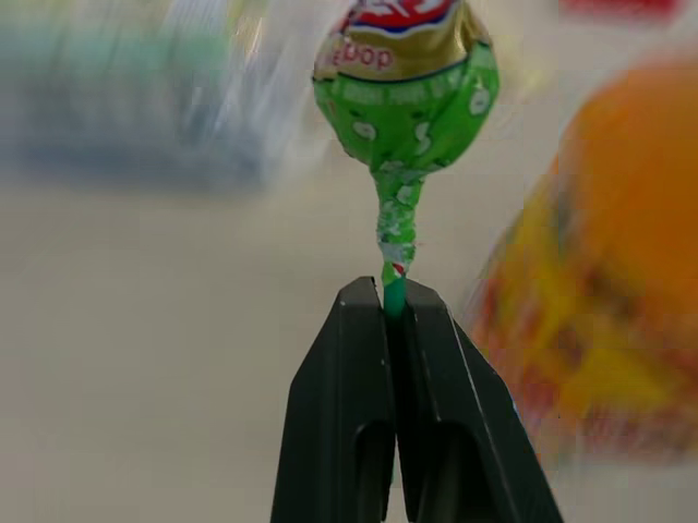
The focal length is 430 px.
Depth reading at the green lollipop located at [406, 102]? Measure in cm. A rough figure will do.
7cm

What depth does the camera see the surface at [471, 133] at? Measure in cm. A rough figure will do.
8cm

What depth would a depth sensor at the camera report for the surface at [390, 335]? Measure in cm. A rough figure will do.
8cm

